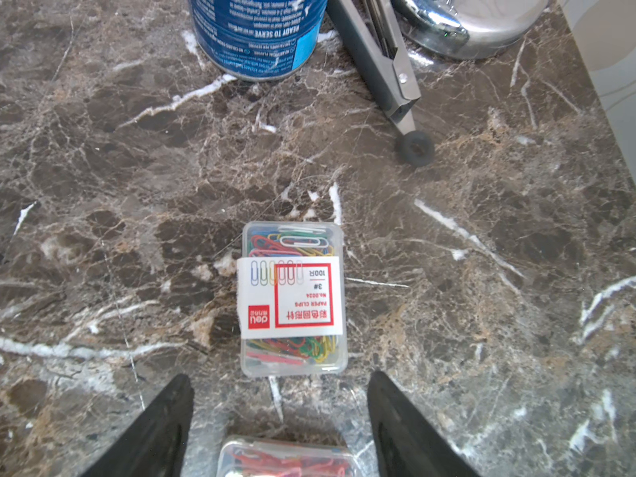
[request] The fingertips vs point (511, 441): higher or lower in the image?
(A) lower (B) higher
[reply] B
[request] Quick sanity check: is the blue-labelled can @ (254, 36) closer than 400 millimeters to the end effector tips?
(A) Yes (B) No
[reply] A
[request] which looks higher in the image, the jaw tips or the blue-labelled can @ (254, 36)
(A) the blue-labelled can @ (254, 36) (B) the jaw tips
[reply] A
